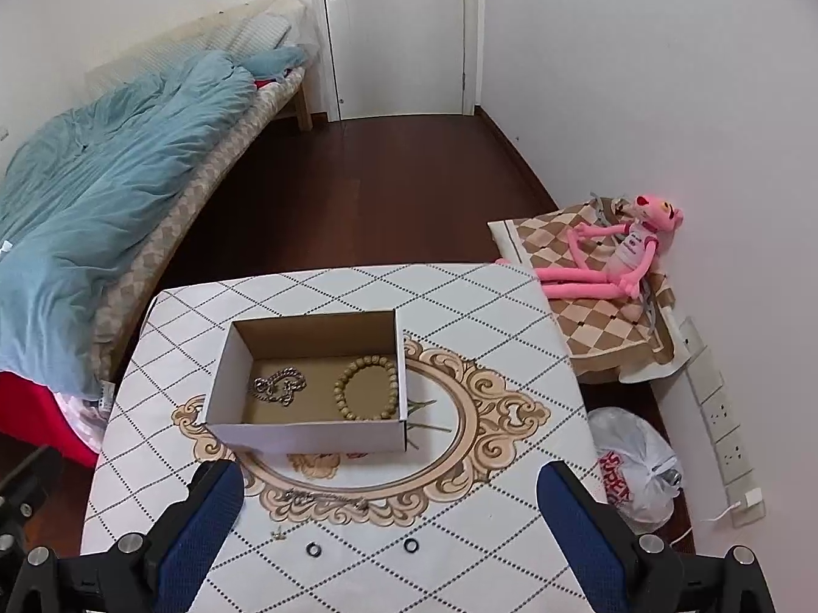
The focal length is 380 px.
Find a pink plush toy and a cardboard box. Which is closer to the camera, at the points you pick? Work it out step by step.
Pink plush toy: pixel (653, 227), depth: about 63.1 cm
Cardboard box: pixel (319, 345), depth: about 40.7 cm
Compare the depths: 40.7 < 63.1
Closer: cardboard box
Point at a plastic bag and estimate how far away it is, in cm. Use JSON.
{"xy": [640, 466], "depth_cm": 58.2}
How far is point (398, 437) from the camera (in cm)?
32.7
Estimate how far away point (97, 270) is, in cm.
46.5
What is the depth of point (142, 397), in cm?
40.8
